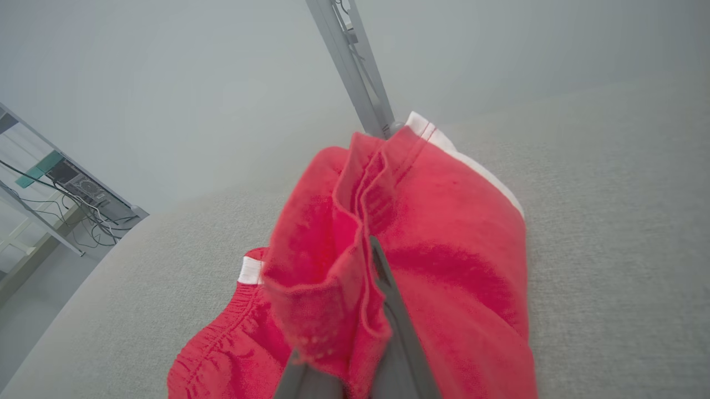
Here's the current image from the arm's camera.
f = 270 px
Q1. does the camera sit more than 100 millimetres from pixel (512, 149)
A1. Yes.

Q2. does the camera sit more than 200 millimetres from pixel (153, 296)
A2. Yes.

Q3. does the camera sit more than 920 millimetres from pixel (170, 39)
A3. No.

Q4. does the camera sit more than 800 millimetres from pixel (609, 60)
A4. No.

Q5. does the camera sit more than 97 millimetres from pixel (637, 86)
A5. Yes.

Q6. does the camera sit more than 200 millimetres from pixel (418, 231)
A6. No.

